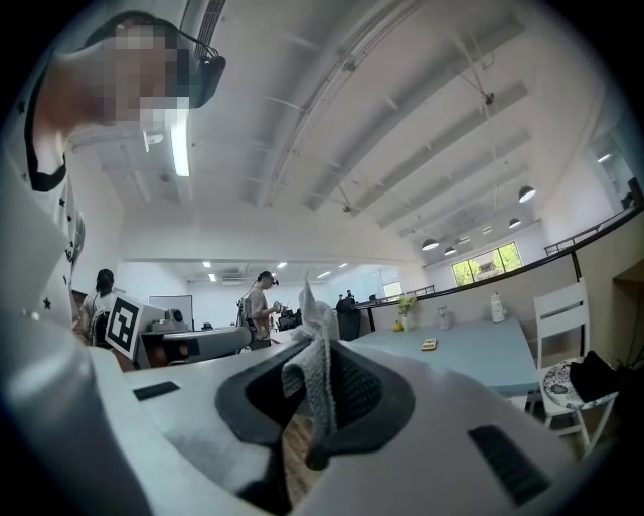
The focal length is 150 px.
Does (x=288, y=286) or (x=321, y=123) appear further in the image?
(x=288, y=286)

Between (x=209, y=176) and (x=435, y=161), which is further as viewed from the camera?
(x=435, y=161)

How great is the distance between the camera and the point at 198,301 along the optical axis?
4.82 m

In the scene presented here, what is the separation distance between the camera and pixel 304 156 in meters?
2.36

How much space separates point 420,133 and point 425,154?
58.2 centimetres

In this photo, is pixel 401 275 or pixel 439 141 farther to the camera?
pixel 401 275

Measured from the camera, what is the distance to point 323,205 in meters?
3.58

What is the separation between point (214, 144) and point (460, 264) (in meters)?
7.73

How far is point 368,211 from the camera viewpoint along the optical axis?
4.47 metres

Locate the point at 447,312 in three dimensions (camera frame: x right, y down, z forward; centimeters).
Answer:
(95.4, 38.1, 93.5)

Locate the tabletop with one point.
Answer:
[473, 353]

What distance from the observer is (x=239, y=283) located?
18.639 feet

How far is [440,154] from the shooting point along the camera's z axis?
2.36 m

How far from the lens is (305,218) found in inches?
139.37

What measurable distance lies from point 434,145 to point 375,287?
14.821ft

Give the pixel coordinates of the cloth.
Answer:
(314,362)

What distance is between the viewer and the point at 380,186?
11.735 feet

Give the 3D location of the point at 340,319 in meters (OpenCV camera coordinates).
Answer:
(0.226, 0.690, 1.762)

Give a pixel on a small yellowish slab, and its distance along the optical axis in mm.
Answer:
(430, 345), 671 mm

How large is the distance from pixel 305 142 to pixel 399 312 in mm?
2402
